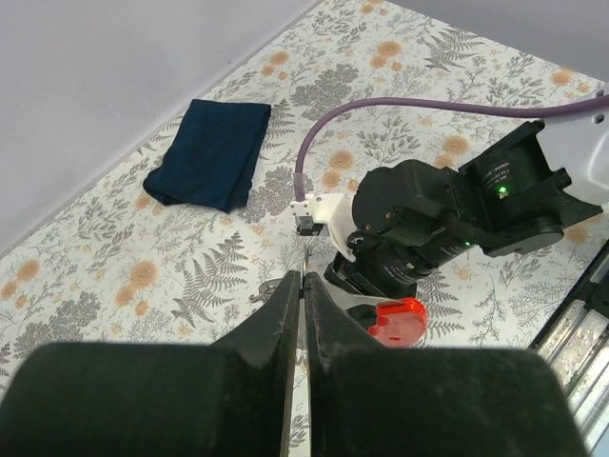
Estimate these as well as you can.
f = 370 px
In the comparison between the point at (x=402, y=180) and the point at (x=130, y=128), the closer to the camera is the point at (x=402, y=180).
Relative to the camera, the point at (x=110, y=139) sits at a depth of 686 millimeters.
Compared with the point at (x=530, y=260), the point at (x=250, y=243) is farther from the lens by 85 millimeters.
The point at (x=402, y=180) and the point at (x=110, y=139) sit about 621 millimeters from each other.
The point at (x=23, y=257) appears at a camera distance of 636 millimeters.
In this image, the depth of the point at (x=57, y=127) is roughly 608 millimeters.
The 3D distance between the point at (x=23, y=257) and the point at (x=250, y=243) comes to 413 millimeters.
